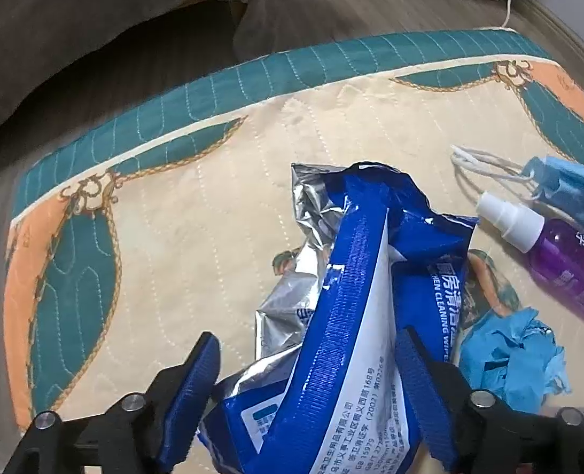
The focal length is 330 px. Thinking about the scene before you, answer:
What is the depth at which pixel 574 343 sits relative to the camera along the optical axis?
123 mm

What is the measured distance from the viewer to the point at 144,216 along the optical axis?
0.179 meters

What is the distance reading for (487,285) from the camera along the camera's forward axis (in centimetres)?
14.5

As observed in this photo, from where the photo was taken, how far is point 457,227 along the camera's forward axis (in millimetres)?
131

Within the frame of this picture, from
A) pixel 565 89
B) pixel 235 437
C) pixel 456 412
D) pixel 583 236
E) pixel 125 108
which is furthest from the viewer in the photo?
pixel 125 108

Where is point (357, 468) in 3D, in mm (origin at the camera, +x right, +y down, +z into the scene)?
(19, 72, 82)

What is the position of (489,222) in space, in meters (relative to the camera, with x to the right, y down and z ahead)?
(0.108, -0.009, 0.158)

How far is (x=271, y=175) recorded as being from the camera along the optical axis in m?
0.181

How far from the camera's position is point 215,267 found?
0.165m

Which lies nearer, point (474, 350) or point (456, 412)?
point (456, 412)

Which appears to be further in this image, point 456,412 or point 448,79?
point 448,79

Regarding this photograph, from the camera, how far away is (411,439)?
9.2cm

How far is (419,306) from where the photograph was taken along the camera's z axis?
12.4 centimetres

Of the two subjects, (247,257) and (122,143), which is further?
(122,143)

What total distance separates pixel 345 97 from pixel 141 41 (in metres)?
0.767

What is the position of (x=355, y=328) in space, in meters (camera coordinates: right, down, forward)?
(0.019, 0.028, 0.096)

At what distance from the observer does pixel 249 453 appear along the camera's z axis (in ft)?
0.273

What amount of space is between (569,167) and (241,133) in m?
0.181

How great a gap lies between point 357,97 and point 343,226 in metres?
0.116

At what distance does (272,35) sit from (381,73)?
1.598 feet

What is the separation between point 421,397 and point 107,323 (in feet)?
0.524

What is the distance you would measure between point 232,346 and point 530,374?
0.129 m

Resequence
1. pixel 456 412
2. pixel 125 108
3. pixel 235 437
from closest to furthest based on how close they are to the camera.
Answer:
pixel 456 412 < pixel 235 437 < pixel 125 108
